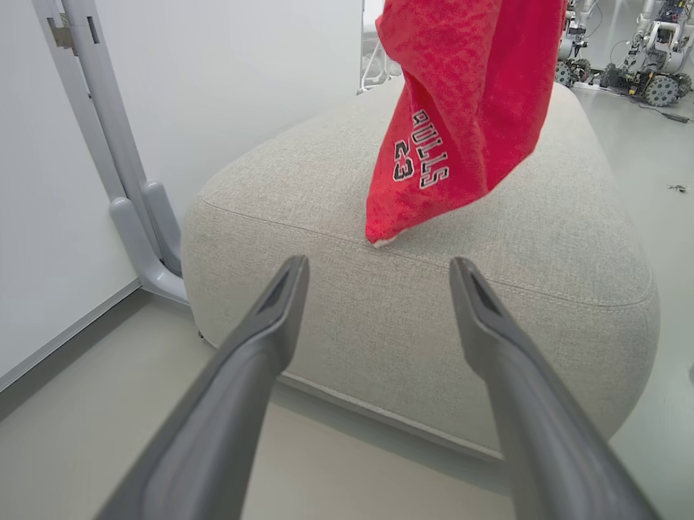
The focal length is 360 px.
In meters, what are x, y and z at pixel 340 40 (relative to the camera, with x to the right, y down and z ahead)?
(-0.022, -0.733, 1.135)

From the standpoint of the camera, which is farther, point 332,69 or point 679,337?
point 332,69

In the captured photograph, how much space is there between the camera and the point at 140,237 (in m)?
0.65

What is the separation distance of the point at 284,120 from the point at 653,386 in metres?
1.02

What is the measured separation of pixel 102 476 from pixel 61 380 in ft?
0.67

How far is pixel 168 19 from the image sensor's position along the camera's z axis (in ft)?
1.94

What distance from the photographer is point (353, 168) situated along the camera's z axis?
0.42 metres

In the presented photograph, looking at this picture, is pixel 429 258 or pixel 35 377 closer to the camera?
pixel 429 258

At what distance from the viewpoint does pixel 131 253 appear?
645 mm

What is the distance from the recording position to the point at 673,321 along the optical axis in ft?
2.27

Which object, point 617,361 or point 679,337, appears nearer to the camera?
point 617,361

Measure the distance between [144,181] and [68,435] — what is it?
41.5 cm

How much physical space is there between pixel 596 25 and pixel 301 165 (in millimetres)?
3650

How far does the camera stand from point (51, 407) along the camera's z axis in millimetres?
549

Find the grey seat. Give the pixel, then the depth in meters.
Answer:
(413, 324), 0.340 meters

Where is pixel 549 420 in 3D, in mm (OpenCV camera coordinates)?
(36, 28, 59)

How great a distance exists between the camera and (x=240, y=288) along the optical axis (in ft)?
1.35

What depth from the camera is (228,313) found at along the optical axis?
0.44 metres
